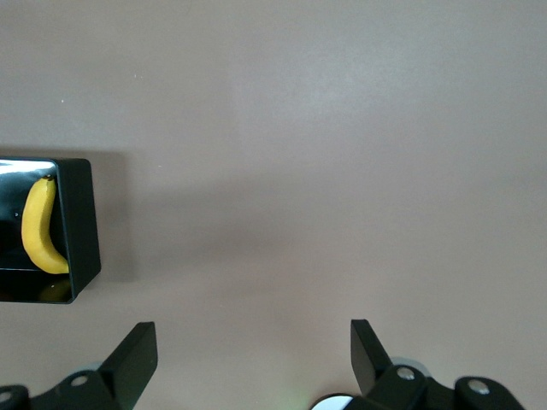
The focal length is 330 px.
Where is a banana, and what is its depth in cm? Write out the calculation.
Location: (38, 247)
Endpoints: (34, 182), (48, 273)
Span in pixels = sqrt((48 - 34)^2 + (273 - 182)^2) = 92 px
Physical span: about 16.2 cm
Distance from the camera = focal length * physical span / span in pixels = 330 * 16.2 / 92 = 58.1 cm
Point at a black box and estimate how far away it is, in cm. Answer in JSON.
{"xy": [73, 225], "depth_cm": 53.1}
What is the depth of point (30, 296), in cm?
55.2
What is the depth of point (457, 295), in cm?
62.4
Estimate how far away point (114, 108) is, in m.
0.566
